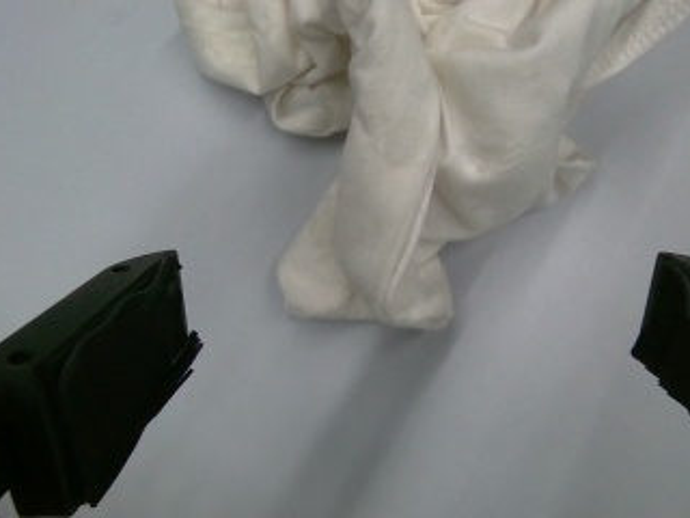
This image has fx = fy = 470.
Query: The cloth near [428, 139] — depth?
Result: 121 millimeters
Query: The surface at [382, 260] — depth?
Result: 126 millimeters
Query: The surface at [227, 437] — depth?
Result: 162 millimeters
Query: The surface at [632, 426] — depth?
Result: 157 millimeters
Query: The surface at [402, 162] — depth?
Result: 120 millimeters
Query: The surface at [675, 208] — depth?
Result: 176 millimeters
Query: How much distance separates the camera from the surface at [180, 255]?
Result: 178 millimeters
